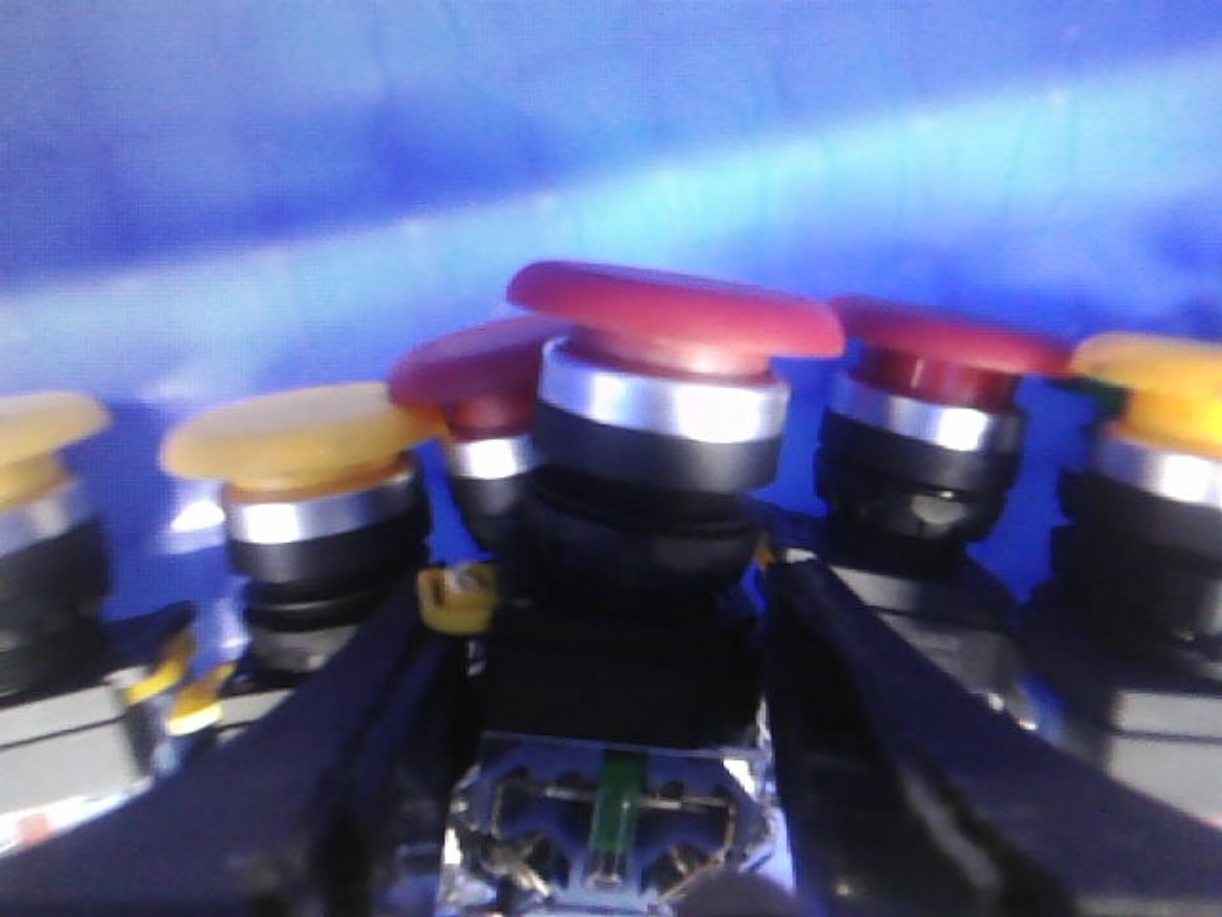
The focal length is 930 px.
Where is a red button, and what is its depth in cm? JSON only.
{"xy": [923, 354], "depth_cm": 13.3}
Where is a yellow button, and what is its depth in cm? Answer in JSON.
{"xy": [329, 434], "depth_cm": 13.0}
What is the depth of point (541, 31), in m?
0.155
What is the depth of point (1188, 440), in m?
0.114
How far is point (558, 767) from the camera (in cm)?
10.7
